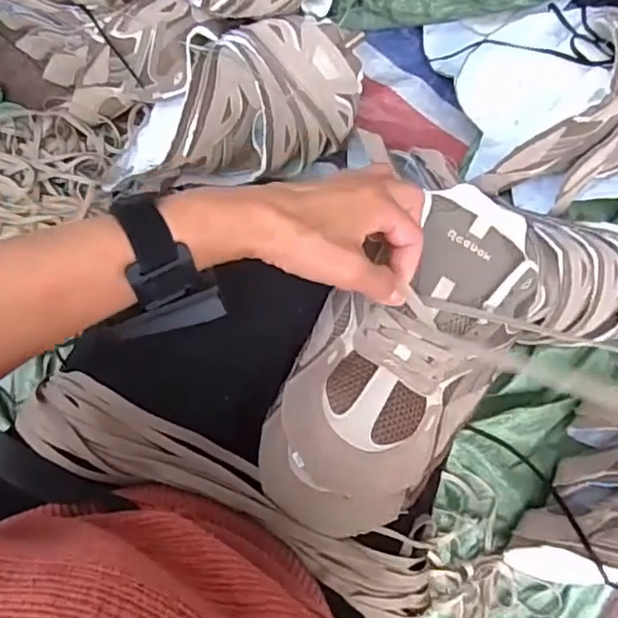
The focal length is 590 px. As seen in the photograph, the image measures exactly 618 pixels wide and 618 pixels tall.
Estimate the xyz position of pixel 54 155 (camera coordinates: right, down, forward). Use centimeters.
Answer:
(-33.1, -19.9, 72.8)

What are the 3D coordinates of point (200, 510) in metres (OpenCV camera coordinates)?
(-0.072, 0.131, 0.390)

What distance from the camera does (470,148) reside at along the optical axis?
2.610 feet

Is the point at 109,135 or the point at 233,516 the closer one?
the point at 233,516

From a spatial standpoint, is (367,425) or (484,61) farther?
(484,61)

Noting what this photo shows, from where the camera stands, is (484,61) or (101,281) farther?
(484,61)

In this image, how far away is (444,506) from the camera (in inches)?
29.76

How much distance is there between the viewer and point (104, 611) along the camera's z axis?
0.191 meters

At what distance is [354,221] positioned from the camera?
0.337 meters

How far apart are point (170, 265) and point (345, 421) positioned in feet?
0.502

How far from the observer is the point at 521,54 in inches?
26.84

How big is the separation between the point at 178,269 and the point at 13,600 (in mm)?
167

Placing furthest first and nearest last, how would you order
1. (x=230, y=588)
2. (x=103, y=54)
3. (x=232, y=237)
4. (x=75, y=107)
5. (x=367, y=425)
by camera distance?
1. (x=75, y=107)
2. (x=103, y=54)
3. (x=367, y=425)
4. (x=232, y=237)
5. (x=230, y=588)

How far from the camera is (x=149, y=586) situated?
216 mm

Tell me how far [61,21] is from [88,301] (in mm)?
521

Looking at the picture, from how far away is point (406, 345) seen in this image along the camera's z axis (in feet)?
1.319

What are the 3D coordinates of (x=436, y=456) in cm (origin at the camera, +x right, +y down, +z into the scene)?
(8.6, 10.1, 42.0)

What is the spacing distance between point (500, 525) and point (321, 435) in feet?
1.611

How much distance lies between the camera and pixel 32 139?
0.734m

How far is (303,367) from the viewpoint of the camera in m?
0.423

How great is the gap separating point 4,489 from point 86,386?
83 mm

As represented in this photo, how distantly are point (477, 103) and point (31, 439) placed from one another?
0.618m

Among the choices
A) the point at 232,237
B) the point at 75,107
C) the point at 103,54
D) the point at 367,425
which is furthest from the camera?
the point at 75,107
